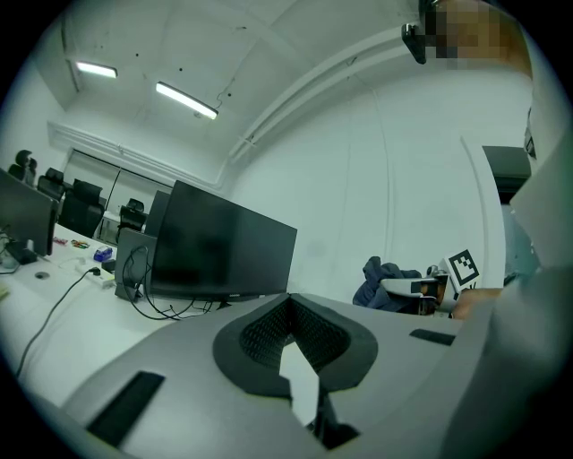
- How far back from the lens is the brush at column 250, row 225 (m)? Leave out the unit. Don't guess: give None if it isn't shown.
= None
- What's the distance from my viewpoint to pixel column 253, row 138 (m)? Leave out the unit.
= 2.166
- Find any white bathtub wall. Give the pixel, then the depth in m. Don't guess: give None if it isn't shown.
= None
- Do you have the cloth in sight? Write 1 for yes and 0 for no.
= 1
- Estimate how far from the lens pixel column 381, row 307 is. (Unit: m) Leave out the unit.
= 0.183
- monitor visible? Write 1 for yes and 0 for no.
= 1
